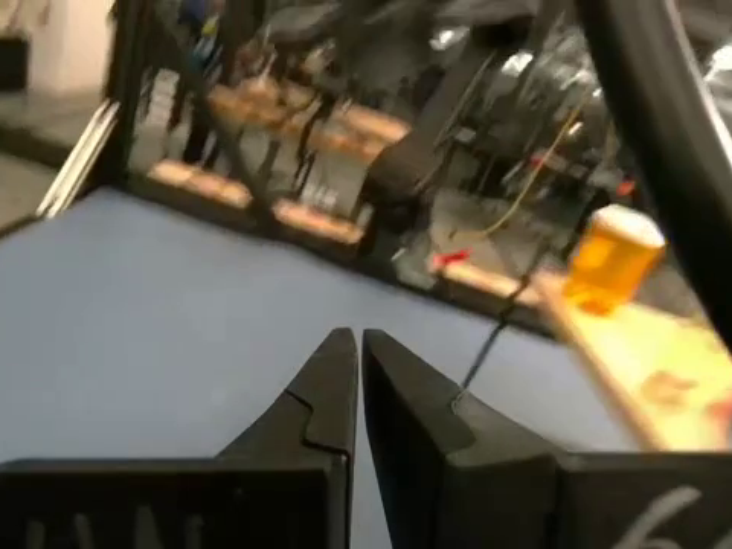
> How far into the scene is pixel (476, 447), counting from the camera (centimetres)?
6 centimetres
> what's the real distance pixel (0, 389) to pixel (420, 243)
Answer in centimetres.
48 centimetres
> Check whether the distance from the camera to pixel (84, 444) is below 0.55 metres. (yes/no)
yes
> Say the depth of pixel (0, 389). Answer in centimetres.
29 centimetres
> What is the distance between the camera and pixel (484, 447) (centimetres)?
6 centimetres
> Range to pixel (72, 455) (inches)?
10 inches
